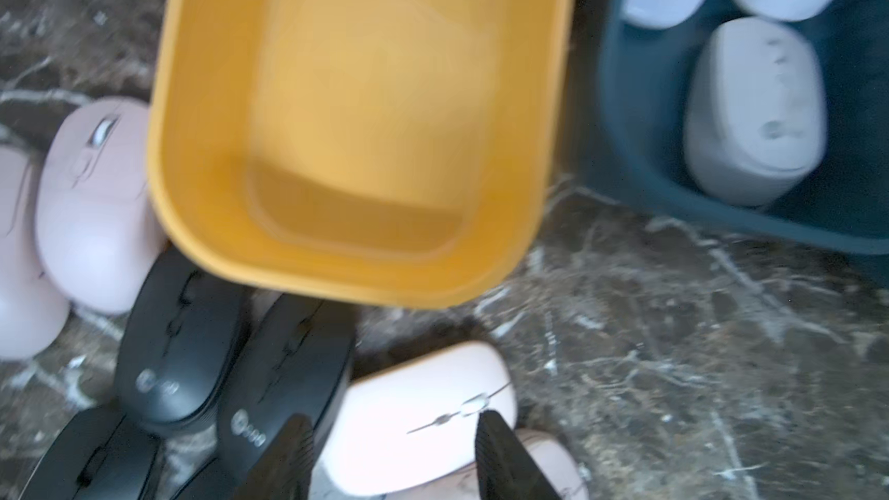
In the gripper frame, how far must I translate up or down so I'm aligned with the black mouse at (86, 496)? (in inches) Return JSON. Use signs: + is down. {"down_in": 4.1}
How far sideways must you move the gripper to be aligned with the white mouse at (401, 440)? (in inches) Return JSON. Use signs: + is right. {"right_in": 0.1}
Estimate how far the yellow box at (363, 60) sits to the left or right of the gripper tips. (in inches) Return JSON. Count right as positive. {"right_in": -0.8}
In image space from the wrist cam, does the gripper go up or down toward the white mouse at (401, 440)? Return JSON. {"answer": "down"}
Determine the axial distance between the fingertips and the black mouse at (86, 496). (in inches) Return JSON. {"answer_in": 1.6}
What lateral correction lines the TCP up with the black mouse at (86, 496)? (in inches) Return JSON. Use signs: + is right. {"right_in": -6.2}
